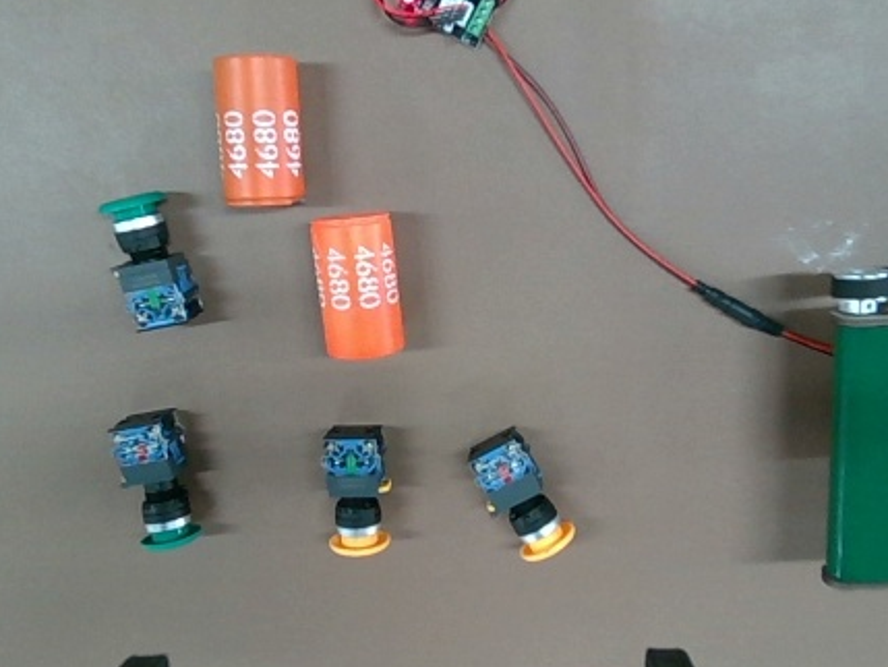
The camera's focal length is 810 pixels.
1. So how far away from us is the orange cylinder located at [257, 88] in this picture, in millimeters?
428 mm.
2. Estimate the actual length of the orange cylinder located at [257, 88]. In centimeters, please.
7.9 cm.
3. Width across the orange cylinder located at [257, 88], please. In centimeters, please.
4.3 cm.
